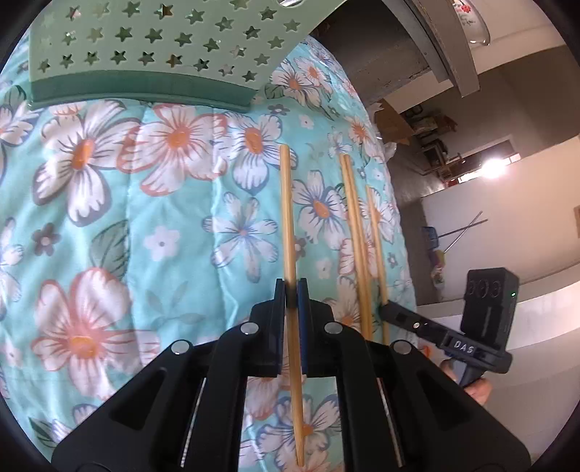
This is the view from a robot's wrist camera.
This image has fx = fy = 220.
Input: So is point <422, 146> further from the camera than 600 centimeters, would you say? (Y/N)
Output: N
